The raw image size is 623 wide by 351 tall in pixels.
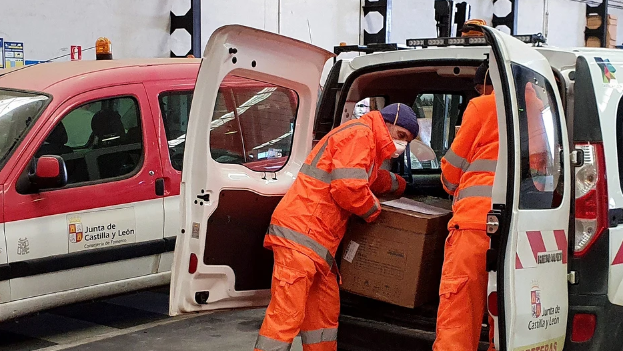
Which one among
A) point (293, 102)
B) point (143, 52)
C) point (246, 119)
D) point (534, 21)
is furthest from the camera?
point (534, 21)

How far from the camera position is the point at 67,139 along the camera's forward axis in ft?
19.8

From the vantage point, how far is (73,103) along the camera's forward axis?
6.06 metres

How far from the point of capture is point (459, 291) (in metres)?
4.03

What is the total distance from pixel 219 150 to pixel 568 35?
17550 mm

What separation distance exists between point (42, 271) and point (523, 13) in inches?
611

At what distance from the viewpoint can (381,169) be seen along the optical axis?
15.4 ft

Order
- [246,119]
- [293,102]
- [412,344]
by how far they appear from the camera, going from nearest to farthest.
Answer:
[412,344]
[293,102]
[246,119]

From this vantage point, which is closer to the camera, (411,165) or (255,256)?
(255,256)

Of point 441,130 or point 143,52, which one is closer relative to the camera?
point 441,130

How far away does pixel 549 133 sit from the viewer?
402cm

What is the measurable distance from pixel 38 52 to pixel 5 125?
4.46 m

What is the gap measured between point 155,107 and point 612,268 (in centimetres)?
352

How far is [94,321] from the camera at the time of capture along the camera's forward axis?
6.86 metres

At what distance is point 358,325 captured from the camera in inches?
182

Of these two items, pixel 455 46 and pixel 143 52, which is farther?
pixel 143 52

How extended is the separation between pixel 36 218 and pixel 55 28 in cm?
504

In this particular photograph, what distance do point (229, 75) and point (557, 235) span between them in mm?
1664

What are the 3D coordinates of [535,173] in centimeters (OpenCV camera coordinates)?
(91, 0, 392)

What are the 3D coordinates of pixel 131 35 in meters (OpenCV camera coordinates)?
(-2.17, -1.70, 11.22)

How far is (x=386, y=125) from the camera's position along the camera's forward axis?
4.72 meters

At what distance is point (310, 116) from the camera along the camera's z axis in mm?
5117

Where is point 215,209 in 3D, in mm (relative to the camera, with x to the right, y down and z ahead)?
(-464, 163, 4497)
